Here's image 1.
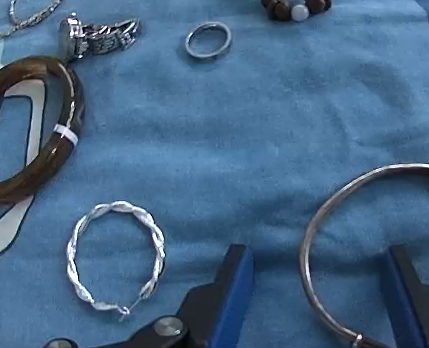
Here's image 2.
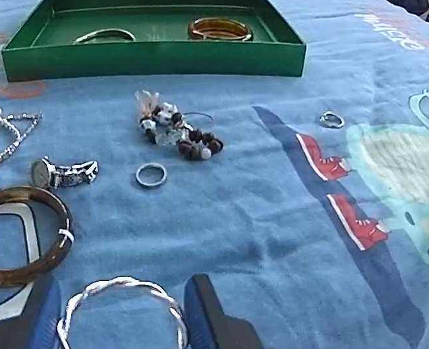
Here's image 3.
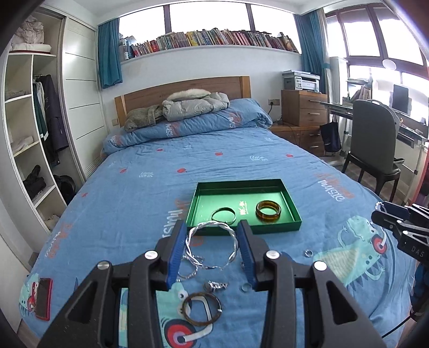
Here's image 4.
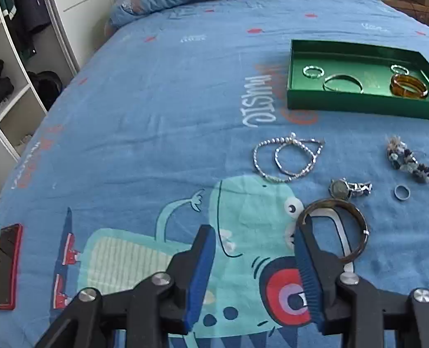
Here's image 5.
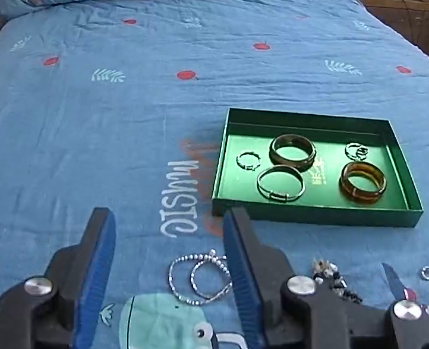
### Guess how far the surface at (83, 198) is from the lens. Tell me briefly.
Approximately 0.513 m.

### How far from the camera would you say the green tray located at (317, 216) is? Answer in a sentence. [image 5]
It's roughly 0.473 m from the lens.

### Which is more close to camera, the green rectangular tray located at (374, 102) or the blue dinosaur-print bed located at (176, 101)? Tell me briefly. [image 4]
Going with the green rectangular tray.

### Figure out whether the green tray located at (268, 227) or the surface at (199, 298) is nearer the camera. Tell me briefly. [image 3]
the surface at (199, 298)

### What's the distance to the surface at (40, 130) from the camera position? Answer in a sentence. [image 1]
I'd say 0.163 m.

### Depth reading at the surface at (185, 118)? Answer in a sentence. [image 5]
It's 0.665 m away.

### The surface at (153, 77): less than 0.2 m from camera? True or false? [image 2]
False

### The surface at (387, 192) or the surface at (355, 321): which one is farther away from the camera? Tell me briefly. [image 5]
Probably the surface at (387, 192).

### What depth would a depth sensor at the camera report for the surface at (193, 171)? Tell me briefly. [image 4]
Approximately 0.324 m.

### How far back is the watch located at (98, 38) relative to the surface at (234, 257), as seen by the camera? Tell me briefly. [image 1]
Close to 0.061 m.

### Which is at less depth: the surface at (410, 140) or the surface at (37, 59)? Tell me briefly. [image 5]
The surface at (410, 140), I think.

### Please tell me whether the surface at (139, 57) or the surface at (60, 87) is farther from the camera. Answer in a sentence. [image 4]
The farther one is the surface at (60, 87).

